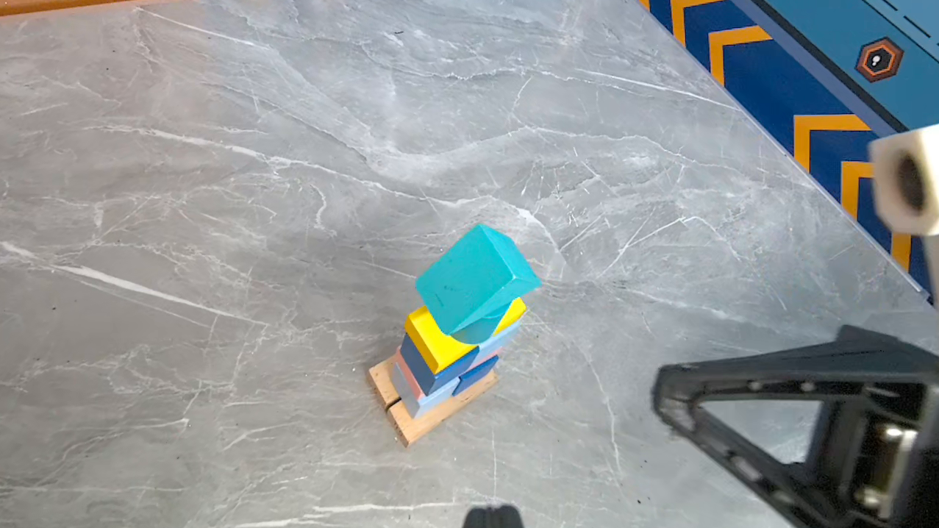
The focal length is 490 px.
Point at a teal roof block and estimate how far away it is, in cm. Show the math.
Position in the image: (479, 278)
Endpoints: (454, 244), (494, 311)
Size in the image = √((494 - 454)² + (311 - 244)²) = 78 px
Real size ≈ 3.3 cm
Depth = focal length × real size / size in the image = 490 × 3.3 / 78 = 20.7 cm
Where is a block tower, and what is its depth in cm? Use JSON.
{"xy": [440, 370], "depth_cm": 25.3}
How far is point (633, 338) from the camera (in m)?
0.415
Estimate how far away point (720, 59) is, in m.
0.725
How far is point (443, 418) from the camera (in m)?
0.325
